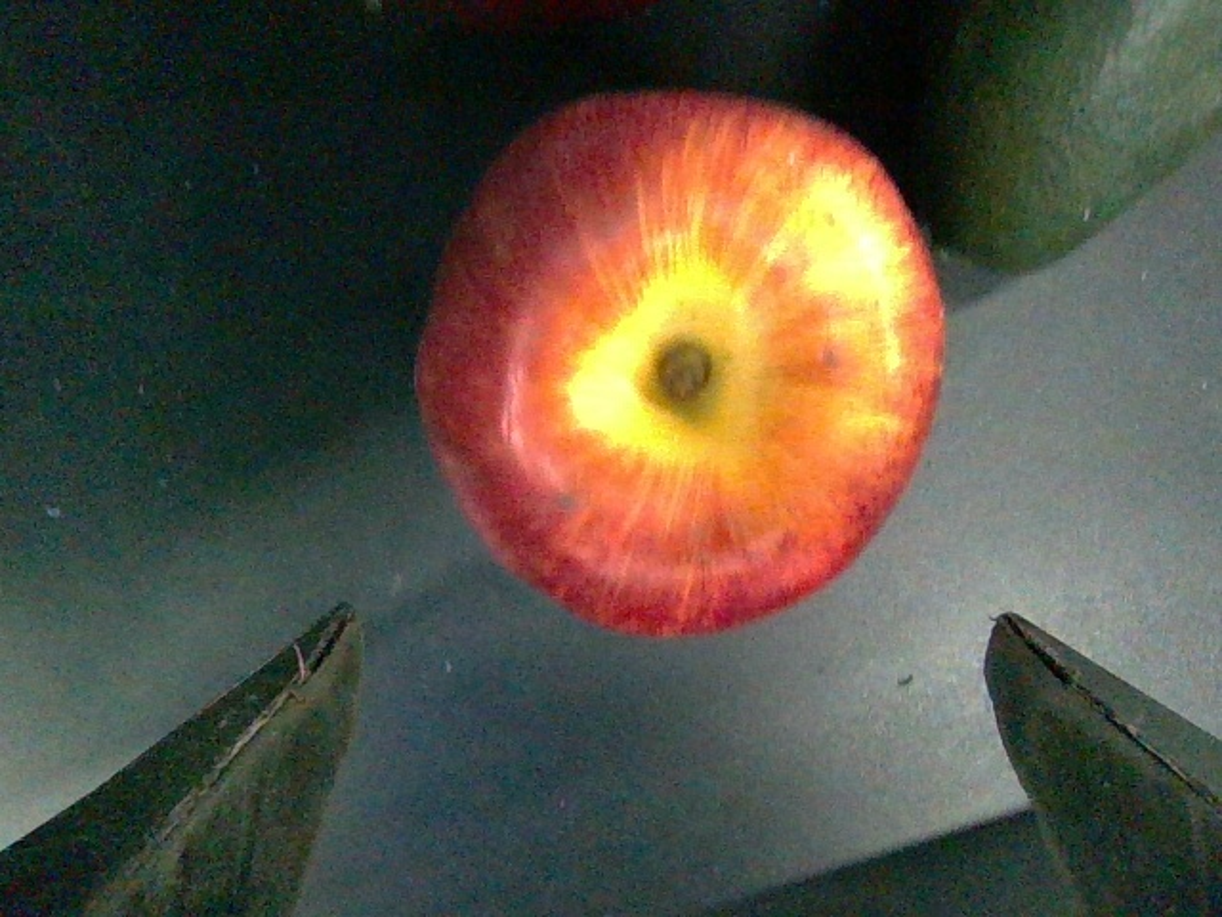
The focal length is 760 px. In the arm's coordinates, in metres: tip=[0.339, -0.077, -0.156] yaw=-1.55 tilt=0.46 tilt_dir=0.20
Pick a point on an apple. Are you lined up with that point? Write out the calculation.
Apple: at (682, 362)
Where the gripper would land: (671, 638)
Error right in the image ≈ 0.001 m
Error up in the image ≈ 0.036 m
Image right, in the arm's axes = (cos(yaw), sin(yaw)) = (cos(-1.55), sin(-1.55)) = (0.021, -1.000)
Image up, in the arm's axes = (-sin(yaw), cos(yaw)) = (1.000, 0.021)
Move = error right · image right + error up · image up = 0.001 · (0.021, -1.000) + 0.036 · (1.000, 0.021) = (0.036, 0.000) m
Goal = tip + move = (0.339, -0.077) + (0.036, 0.000) = (0.375, -0.077) m
Distance to move = √(0.036² + 0.000²) = 0.036 m
Lined up (within 0.02 m)? 0.036 ≥ 0.02, so no
